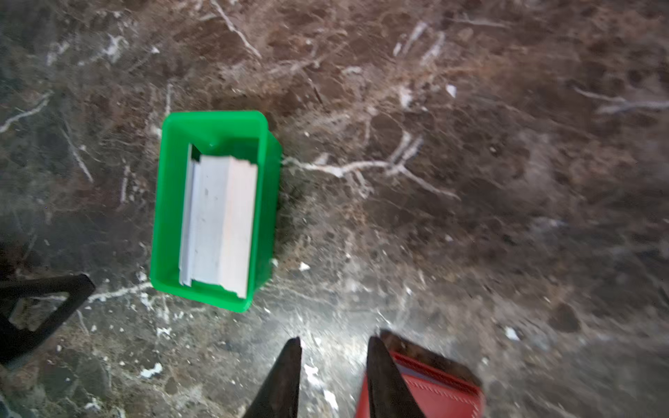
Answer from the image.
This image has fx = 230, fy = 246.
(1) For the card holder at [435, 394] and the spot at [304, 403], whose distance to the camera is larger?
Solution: the spot at [304, 403]
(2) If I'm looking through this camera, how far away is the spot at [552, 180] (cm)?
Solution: 14.7 cm
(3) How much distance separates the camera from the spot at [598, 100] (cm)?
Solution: 14.1 cm
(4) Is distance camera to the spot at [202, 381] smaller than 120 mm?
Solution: no
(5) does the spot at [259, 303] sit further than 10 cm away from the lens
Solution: yes
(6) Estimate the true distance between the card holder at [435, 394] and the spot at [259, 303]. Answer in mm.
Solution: 145 mm
